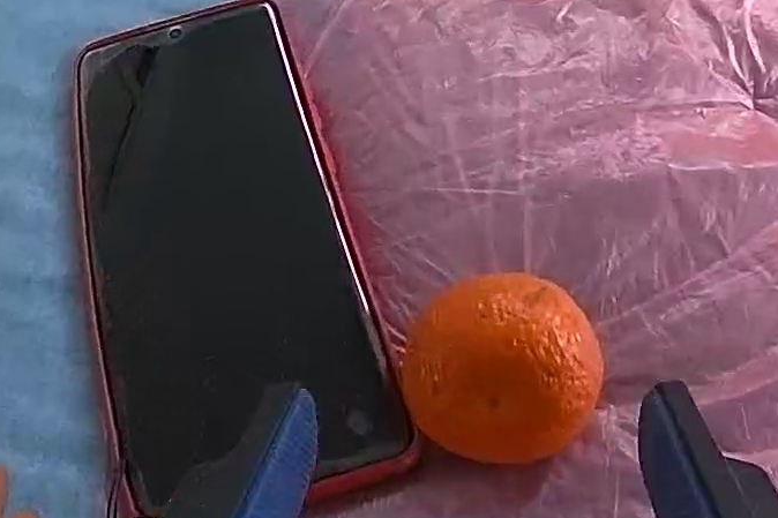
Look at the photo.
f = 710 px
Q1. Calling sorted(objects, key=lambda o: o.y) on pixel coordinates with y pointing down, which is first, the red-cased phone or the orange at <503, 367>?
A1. the red-cased phone

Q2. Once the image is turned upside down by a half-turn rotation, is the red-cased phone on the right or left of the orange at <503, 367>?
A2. right

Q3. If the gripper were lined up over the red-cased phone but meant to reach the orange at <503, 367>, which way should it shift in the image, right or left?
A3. right

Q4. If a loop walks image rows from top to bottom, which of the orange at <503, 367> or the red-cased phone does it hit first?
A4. the red-cased phone

